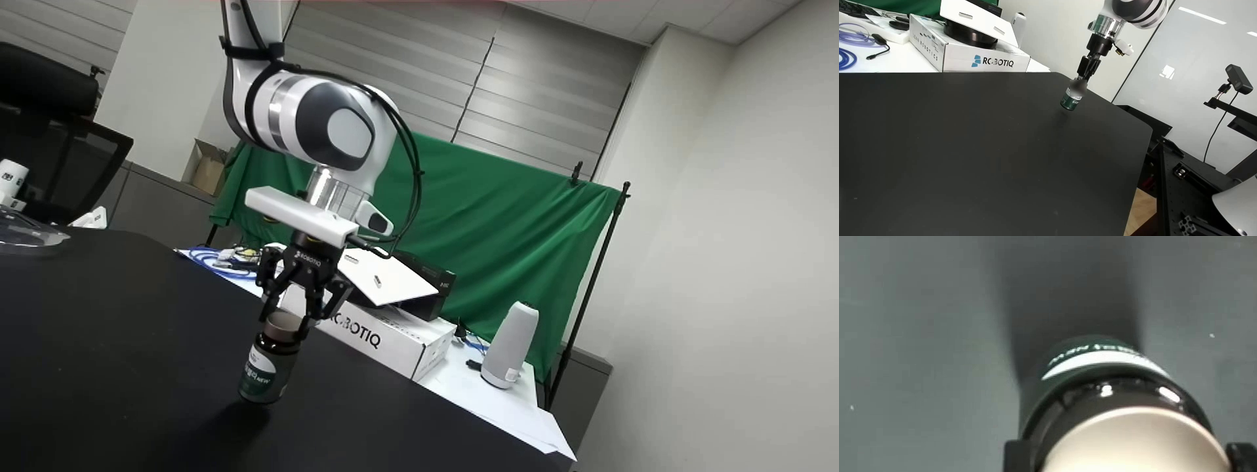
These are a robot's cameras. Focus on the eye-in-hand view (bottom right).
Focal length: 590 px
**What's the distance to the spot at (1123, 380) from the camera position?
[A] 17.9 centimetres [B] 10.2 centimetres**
A

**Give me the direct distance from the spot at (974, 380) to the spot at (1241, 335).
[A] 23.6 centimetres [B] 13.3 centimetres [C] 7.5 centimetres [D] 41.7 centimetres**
B

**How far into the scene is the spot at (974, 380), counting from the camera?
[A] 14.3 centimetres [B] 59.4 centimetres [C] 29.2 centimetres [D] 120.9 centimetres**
C

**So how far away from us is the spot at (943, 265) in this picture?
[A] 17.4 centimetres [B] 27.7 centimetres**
B

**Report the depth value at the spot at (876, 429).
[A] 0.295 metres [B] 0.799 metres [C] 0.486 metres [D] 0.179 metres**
A

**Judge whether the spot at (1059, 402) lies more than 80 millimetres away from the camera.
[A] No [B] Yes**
B

